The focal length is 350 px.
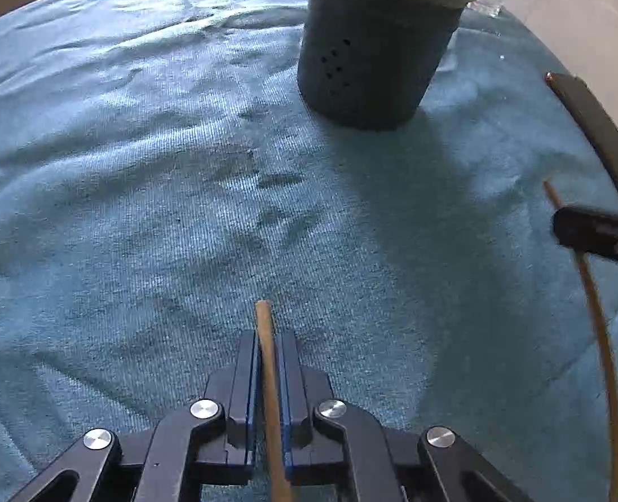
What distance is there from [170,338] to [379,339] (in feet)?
0.28

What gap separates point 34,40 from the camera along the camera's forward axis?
0.662ft

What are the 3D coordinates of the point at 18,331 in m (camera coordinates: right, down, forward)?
(-0.128, 0.037, 0.111)

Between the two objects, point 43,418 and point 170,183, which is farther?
point 170,183

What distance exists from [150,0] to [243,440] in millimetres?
346

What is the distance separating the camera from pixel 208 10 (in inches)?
8.92

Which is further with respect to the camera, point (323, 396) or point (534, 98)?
point (534, 98)

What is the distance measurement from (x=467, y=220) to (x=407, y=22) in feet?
0.33

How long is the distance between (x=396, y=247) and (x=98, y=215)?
0.459 ft

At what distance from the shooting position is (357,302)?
0.14 metres

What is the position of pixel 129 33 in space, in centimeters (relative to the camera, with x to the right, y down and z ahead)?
(-13.5, -17.2, 20.6)

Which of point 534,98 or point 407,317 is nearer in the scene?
point 407,317

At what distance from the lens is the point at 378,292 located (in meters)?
0.14

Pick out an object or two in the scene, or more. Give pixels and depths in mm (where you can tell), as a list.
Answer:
- blue towel (102, 214): 141 mm
- dark round holder (379, 44): 133 mm
- wooden chopstick (275, 462)
- black phone (601, 140)

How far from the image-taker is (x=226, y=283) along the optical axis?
0.14m

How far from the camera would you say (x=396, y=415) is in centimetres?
12.5

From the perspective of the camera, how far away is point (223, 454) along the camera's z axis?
2.68 inches

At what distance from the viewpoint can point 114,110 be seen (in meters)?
0.17
